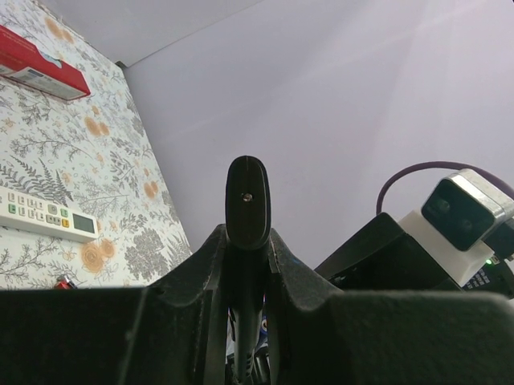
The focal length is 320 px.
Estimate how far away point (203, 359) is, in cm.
6.1
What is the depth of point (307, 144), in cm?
81.3
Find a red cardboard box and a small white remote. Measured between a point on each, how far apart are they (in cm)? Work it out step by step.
Red cardboard box: pixel (24, 64), depth ≈ 39.5 cm
Small white remote: pixel (24, 212), depth ≈ 33.2 cm
Gap in the image plane ≈ 19.0 cm
Depth gap = 39.5 − 33.2 = 6.3 cm
Straight-line distance = √(gap in the image plane² + depth gap²) = √(19.0² + 6.3²) = 20.0 cm
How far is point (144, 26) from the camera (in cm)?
77.0
